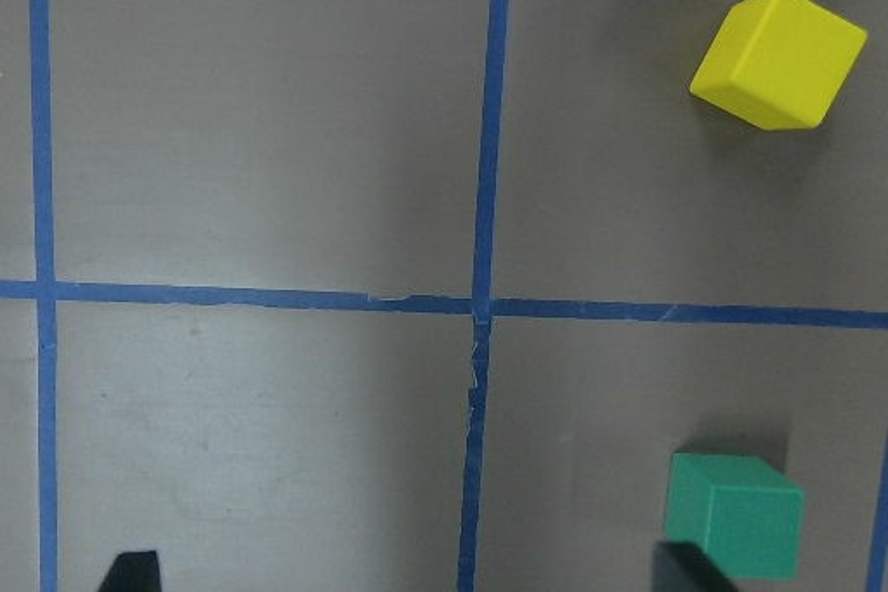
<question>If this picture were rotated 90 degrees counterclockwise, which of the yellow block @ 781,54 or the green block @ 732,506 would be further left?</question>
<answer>The yellow block.</answer>
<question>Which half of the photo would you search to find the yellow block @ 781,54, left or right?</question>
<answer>Right.</answer>
